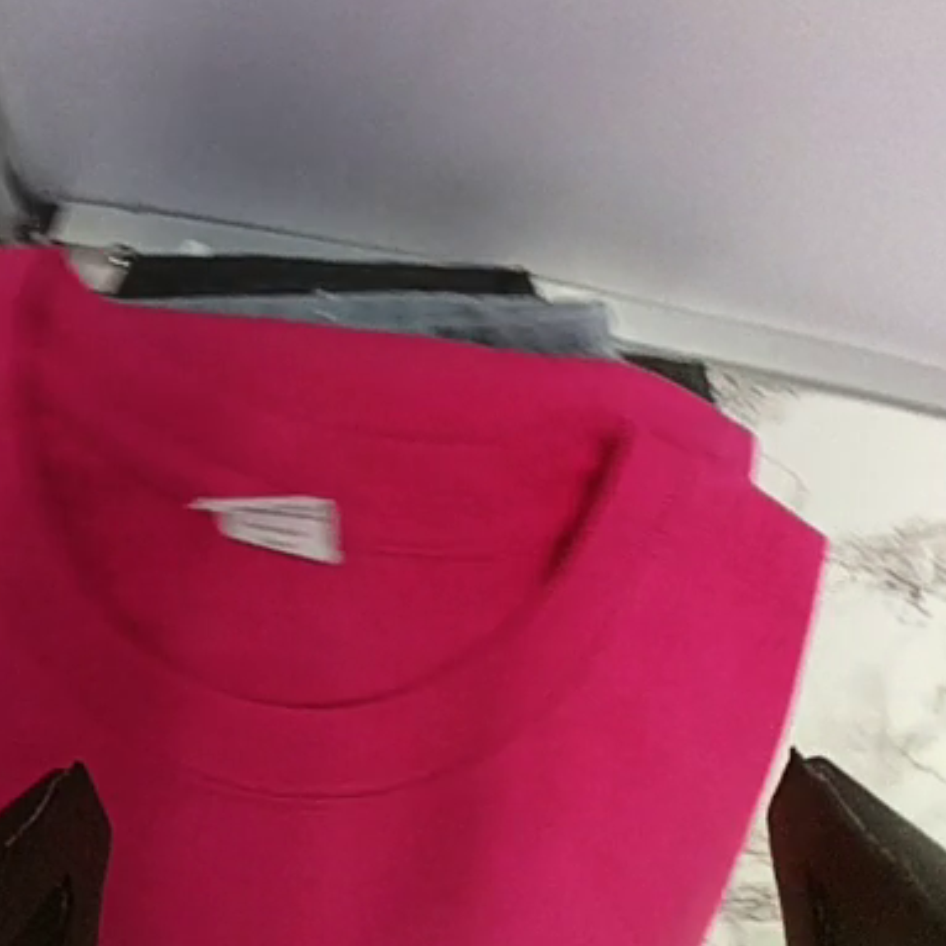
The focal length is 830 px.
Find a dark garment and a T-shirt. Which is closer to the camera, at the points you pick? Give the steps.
Dark garment: at (159, 275), depth ≈ 27.3 cm
T-shirt: at (460, 729), depth ≈ 19.6 cm
Compare the depths: 19.6 < 27.3
Closer: T-shirt
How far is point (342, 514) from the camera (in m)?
0.206
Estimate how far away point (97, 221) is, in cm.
34.4
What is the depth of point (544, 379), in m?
0.213
